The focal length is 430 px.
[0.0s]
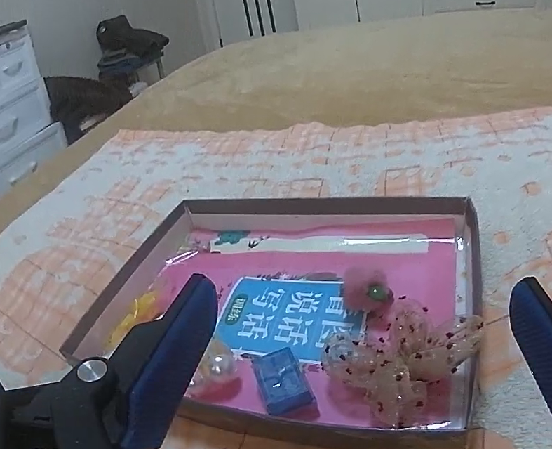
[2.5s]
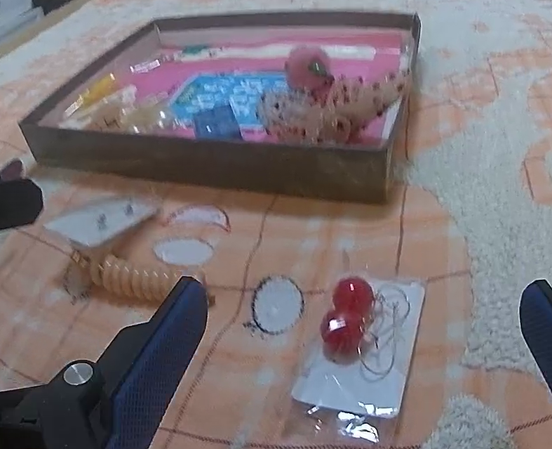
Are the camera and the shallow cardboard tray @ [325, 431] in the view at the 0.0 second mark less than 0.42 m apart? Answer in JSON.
{"value": true}
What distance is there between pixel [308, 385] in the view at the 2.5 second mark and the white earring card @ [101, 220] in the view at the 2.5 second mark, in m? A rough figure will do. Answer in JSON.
{"value_m": 0.14}
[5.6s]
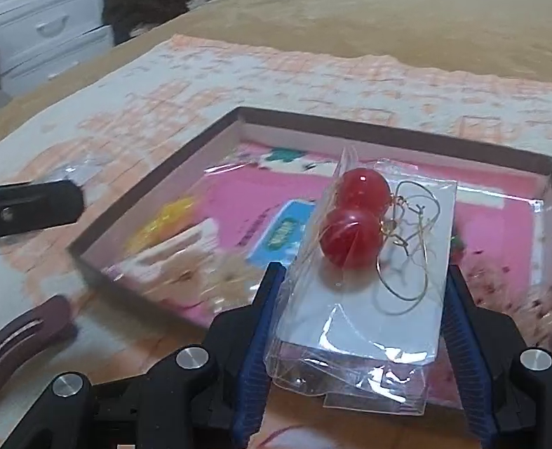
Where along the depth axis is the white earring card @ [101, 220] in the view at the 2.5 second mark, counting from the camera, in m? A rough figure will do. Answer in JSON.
{"value_m": 0.22}
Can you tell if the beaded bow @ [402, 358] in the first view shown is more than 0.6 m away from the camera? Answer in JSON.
{"value": false}
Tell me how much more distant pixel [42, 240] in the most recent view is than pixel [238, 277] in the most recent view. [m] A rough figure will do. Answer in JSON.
{"value_m": 0.09}
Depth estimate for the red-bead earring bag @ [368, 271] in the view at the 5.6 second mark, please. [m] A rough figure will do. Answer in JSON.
{"value_m": 0.11}
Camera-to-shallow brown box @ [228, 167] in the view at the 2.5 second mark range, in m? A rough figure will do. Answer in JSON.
{"value_m": 0.25}
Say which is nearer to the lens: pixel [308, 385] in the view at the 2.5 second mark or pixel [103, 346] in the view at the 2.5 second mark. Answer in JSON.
{"value": "pixel [308, 385] in the view at the 2.5 second mark"}
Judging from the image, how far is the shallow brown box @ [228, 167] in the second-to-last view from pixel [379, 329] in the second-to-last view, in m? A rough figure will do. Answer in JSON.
{"value_m": 0.14}
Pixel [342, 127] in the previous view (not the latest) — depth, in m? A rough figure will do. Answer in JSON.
{"value_m": 0.24}
